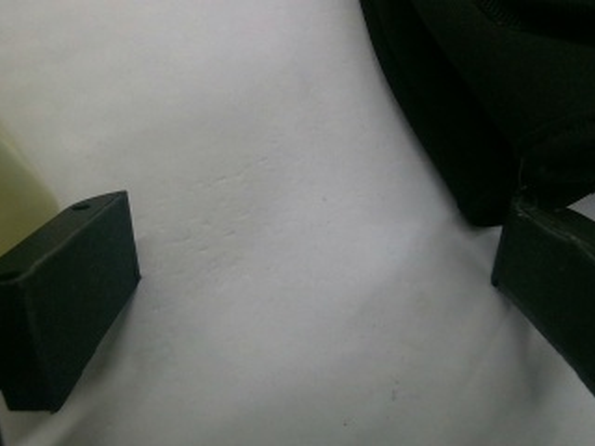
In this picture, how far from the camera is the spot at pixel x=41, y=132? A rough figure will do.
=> approximately 11 cm
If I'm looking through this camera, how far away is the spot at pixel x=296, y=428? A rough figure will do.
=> approximately 8 cm
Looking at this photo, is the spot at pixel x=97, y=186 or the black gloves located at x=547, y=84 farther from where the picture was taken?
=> the spot at pixel x=97, y=186
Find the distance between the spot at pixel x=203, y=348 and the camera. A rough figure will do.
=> approximately 9 cm
